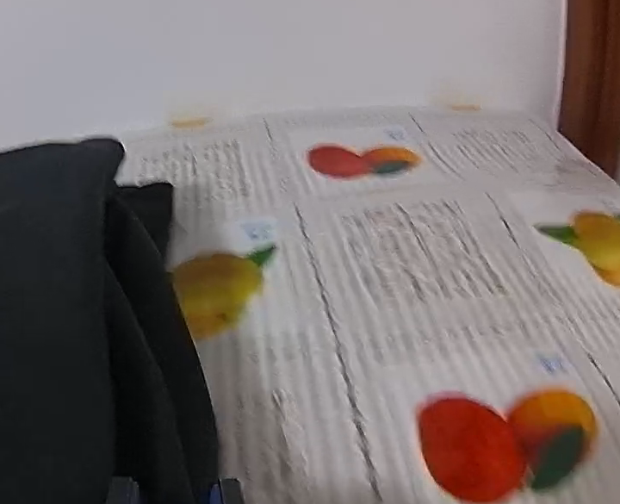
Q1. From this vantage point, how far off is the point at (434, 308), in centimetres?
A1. 26.9 cm

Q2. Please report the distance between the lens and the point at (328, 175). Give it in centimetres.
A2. 38.2 cm

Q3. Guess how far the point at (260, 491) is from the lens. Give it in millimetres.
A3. 183 mm

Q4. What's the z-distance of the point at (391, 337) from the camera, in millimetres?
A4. 252 mm

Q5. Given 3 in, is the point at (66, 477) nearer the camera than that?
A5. No

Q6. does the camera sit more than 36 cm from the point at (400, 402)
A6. No

